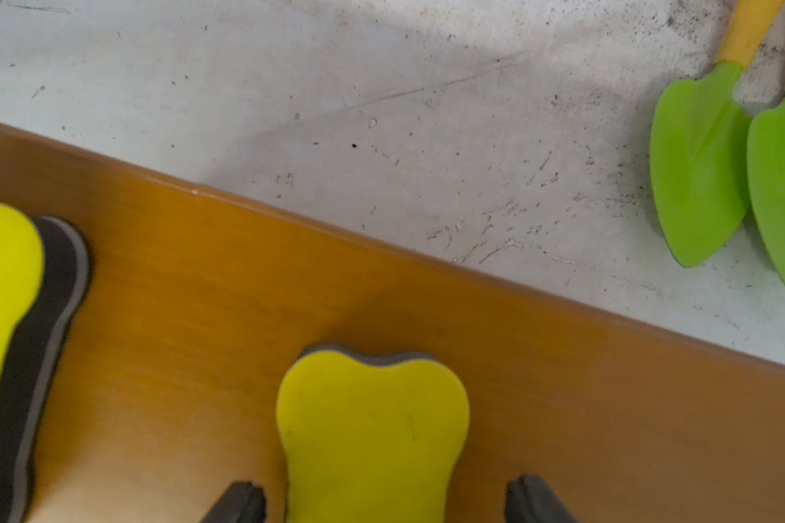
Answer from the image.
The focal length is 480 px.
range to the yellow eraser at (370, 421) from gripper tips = 2 cm.
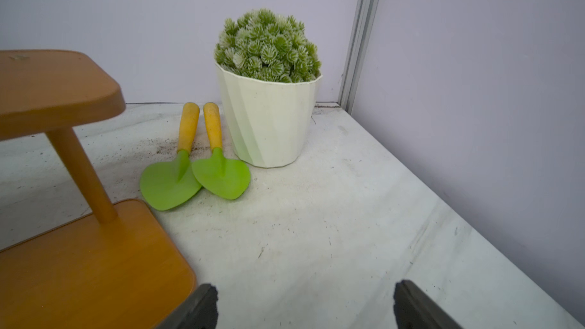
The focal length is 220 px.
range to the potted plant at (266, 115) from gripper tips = 20 cm.
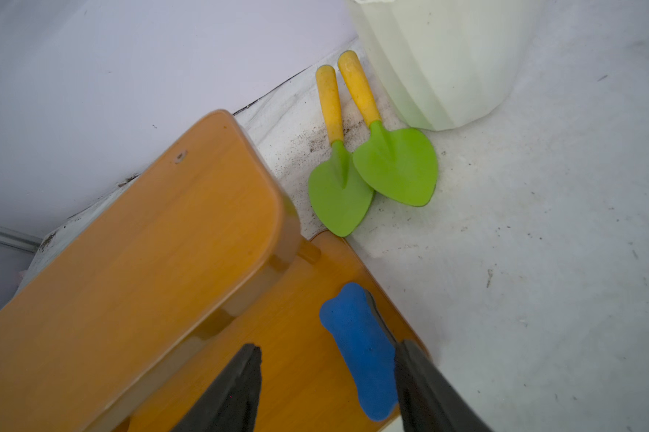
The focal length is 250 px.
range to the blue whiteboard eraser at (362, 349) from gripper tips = 7 cm.
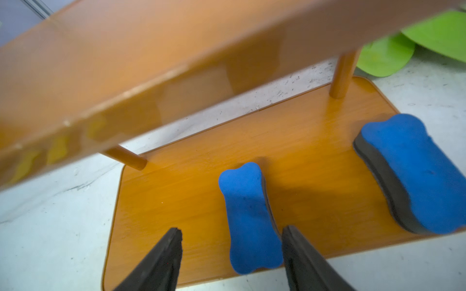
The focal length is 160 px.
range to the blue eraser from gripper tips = 3 cm.
